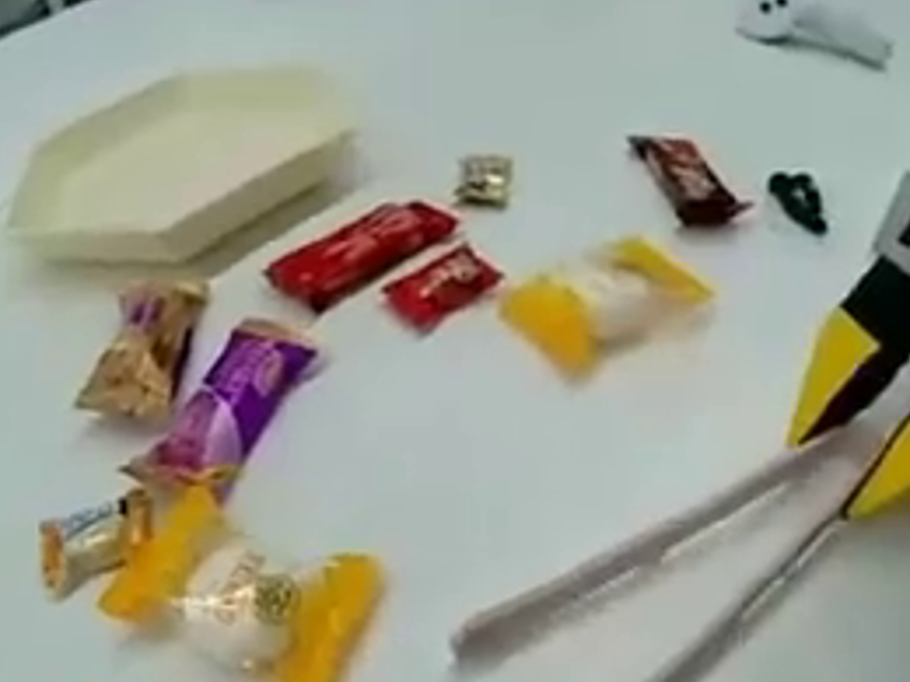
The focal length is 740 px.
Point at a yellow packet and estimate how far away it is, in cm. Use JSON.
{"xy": [607, 299], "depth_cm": 27.4}
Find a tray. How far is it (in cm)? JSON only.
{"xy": [180, 162], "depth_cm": 39.3}
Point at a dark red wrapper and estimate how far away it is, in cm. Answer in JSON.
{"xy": [327, 267], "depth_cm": 29.9}
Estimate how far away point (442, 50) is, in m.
0.52
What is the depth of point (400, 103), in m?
0.45
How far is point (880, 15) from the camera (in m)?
0.64
